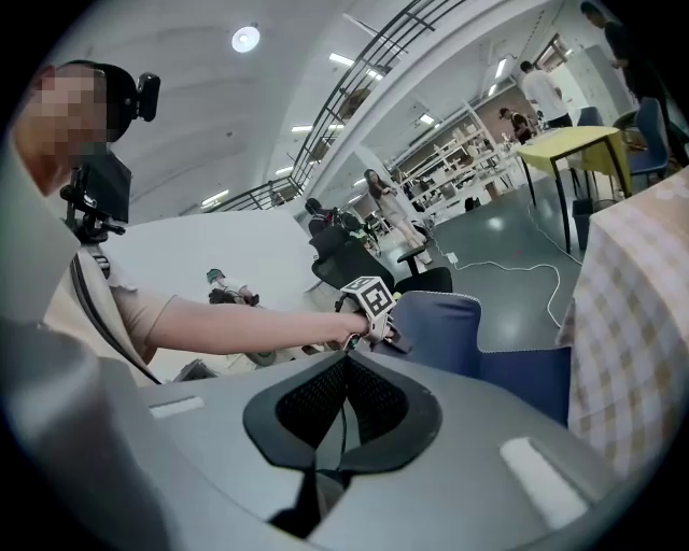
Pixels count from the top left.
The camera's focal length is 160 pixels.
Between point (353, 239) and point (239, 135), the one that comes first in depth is point (353, 239).
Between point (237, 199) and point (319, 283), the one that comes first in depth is point (319, 283).
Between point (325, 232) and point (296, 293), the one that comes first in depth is point (325, 232).
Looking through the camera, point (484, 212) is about 220 cm away.
